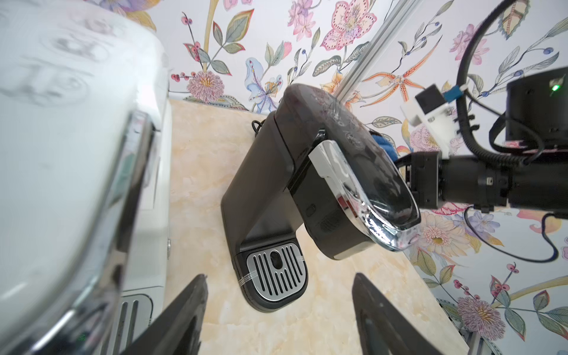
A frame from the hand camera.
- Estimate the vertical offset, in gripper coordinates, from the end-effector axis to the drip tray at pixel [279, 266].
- The up/down offset of the drip tray at pixel [279, 266] from the tool axis, in the tool frame, is 17.7 centimeters down.
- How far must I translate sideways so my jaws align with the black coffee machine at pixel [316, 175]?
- 3.4 centimeters right.
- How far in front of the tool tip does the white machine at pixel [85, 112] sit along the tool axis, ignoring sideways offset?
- Approximately 2.1 centimeters.
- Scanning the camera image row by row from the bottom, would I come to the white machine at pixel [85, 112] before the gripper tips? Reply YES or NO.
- NO.
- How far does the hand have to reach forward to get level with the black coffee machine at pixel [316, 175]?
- I'd say 10.8 centimeters.
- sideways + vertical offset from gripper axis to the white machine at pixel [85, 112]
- The gripper should go 8.0 centimeters left and 7.2 centimeters up.
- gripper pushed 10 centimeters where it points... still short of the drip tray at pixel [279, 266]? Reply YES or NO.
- YES
